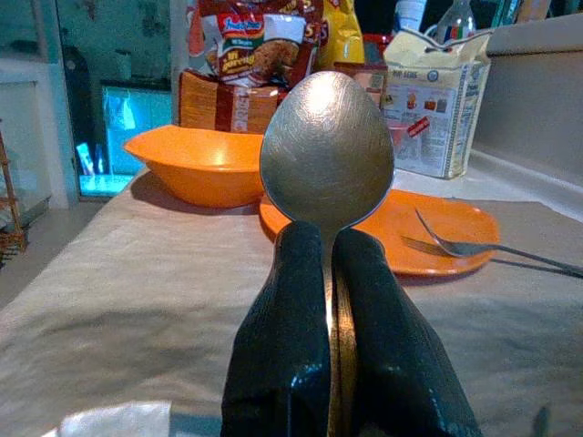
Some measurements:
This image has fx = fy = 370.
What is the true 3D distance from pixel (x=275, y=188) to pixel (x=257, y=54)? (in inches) Approximately 21.0 in.
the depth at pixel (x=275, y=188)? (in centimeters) I'd estimate 12.3 cm.
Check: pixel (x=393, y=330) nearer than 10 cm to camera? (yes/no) Yes.
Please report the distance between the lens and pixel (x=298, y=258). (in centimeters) Maybe 8.1 cm.
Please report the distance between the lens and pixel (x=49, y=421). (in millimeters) That's 235 mm.
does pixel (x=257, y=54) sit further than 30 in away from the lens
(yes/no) No.
